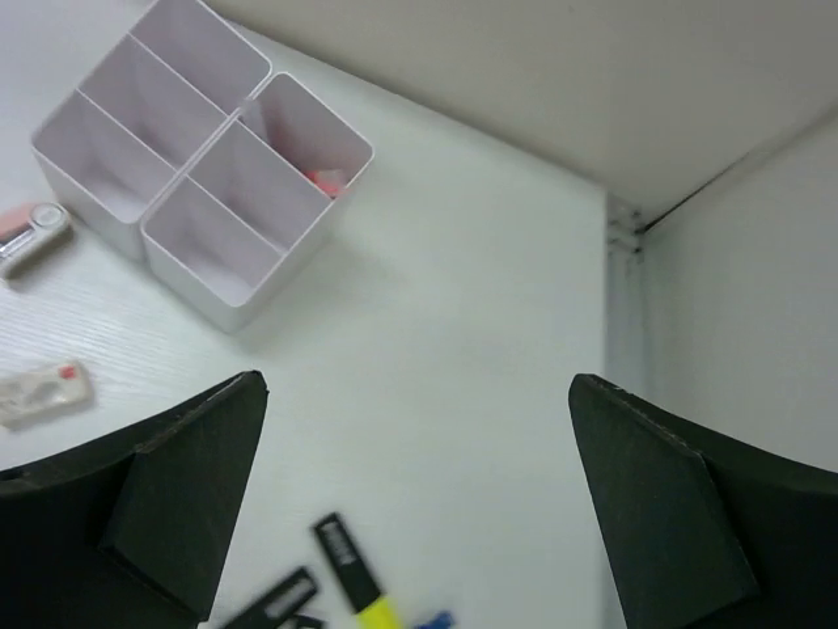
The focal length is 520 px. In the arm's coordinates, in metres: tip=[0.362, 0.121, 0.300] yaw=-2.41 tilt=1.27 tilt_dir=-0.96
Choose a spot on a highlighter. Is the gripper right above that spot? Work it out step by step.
Highlighter: at (368, 602)
Going straight down, the gripper lands at: (281, 473)
Error right in the image ≈ 0.071 m
Error up in the image ≈ -0.092 m
Image right, in the arm's axes = (cos(yaw), sin(yaw)) = (cos(-2.41), sin(-2.41)) = (-0.744, -0.668)
Image up, in the arm's axes = (-sin(yaw), cos(yaw)) = (0.668, -0.744)
Move = error right × image right + error up × image up = 0.071 × (-0.744, -0.668) + (-0.092) × (0.668, -0.744) = (-0.114, 0.021) m
New position = tip + move = (0.362, 0.121) + (-0.114, 0.021) = (0.248, 0.142) m
Distance to move = √((-0.114)² + 0.021²) = 0.116 m
Lined up (within 0.02 m)? 0.116 ≥ 0.02, so no
